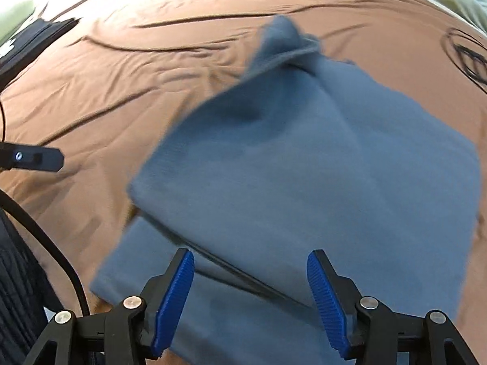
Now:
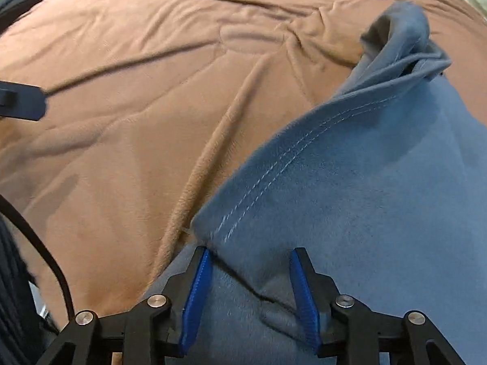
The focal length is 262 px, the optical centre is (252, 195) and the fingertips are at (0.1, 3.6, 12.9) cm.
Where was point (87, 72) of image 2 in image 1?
[70, 124]
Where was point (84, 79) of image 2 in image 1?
[68, 130]
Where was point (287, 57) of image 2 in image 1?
[203, 86]
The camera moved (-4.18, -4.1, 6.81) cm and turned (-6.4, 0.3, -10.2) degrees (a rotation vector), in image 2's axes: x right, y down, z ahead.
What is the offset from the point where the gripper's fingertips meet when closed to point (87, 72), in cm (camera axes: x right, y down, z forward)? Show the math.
Same point in image 1: (70, 124)
Lens distortion: too large to triangulate
Estimated depth ≈ 18.2 cm
Right of the camera ≈ -14.9 cm
Down from the camera ≈ -11.1 cm
From the fingertips = (right, down, depth) − fingertips = (-14.9, -11.1, 18.2) − (0.1, 3.6, 12.9) = (-15.0, -14.7, 5.3) cm
Would closing now pinch that exact spot? no
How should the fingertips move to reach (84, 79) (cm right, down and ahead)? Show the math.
Same point in image 1: (68, 130)
Lens distortion: too large to triangulate
Estimated depth ≈ 18.0 cm
Right of the camera ≈ -14.9 cm
Down from the camera ≈ -10.3 cm
From the fingertips = (right, down, depth) − fingertips = (-14.9, -10.3, 18.0) − (0.1, 3.6, 12.9) = (-15.0, -13.9, 5.1) cm
Would closing now pinch that exact spot? no
